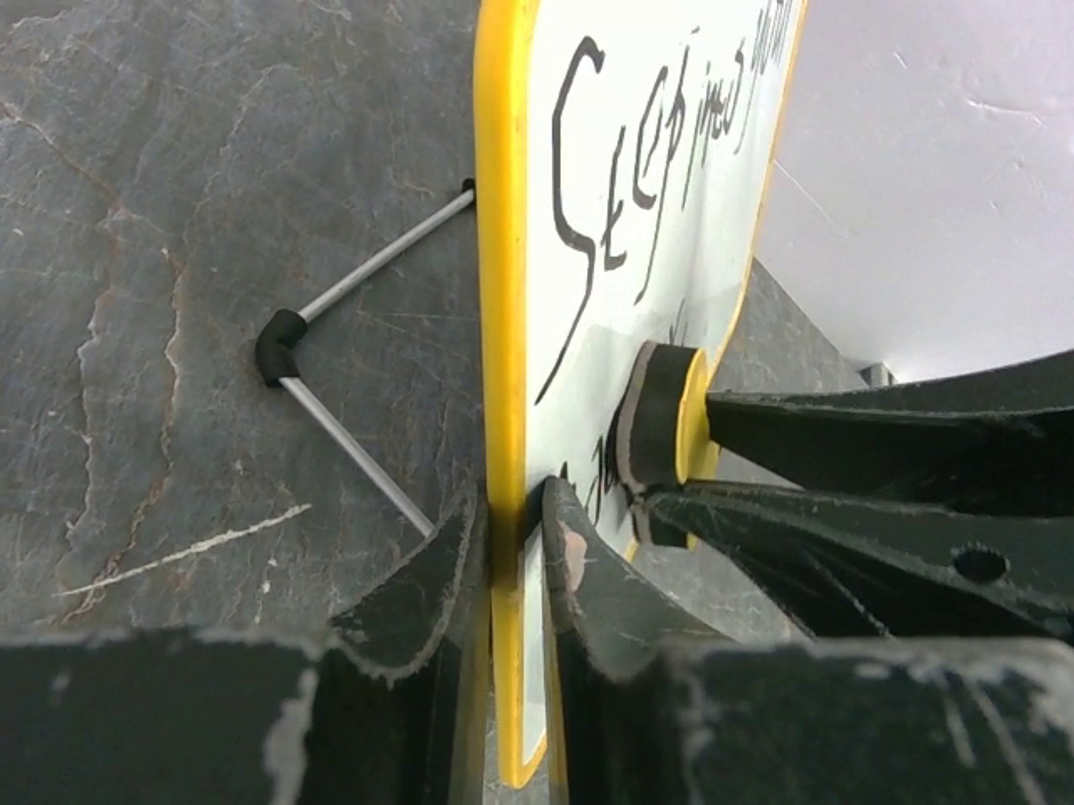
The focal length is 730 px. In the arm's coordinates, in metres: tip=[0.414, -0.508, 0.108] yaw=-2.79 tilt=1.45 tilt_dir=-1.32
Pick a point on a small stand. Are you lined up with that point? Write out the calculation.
Small stand: at (289, 326)
Spot straight below the gripper: (515, 495)
Error right in the image ~ -0.026 m
Error up in the image ~ 0.081 m
Image right, in the arm's axes = (cos(yaw), sin(yaw)) = (cos(-2.79), sin(-2.79)) = (-0.939, -0.344)
Image up, in the arm's axes = (-sin(yaw), cos(yaw)) = (0.344, -0.939)
Move = error right * image right + error up * image up = -0.026 * (-0.939, -0.344) + 0.081 * (0.344, -0.939) = (0.052, -0.067) m
Target = tip + move = (0.414, -0.508) + (0.052, -0.067) = (0.466, -0.575) m
Distance to move = sqrt(0.052**2 + (-0.067)**2) = 0.085 m
Lined up (within 0.02 m)? 0.085 >= 0.02, so no
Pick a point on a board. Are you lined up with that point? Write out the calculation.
Board: at (630, 99)
Spot straight below the gripper: (515, 495)
Error right in the image ~ -0.013 m (measured in the arm's xy plane; from this camera angle, the point appears right of the landing spot)
Error up in the image ~ 0.059 m
Image right, in the arm's axes = (cos(yaw), sin(yaw)) = (cos(-2.79), sin(-2.79)) = (-0.939, -0.344)
Image up, in the arm's axes = (-sin(yaw), cos(yaw)) = (0.344, -0.939)
Move = error right * image right + error up * image up = -0.013 * (-0.939, -0.344) + 0.059 * (0.344, -0.939) = (0.033, -0.051) m
Target = tip + move = (0.414, -0.508) + (0.033, -0.051) = (0.447, -0.559) m
Distance to move = sqrt(0.033**2 + (-0.051)**2) = 0.061 m
Lined up (within 0.02 m)? 0.061 >= 0.02, so no
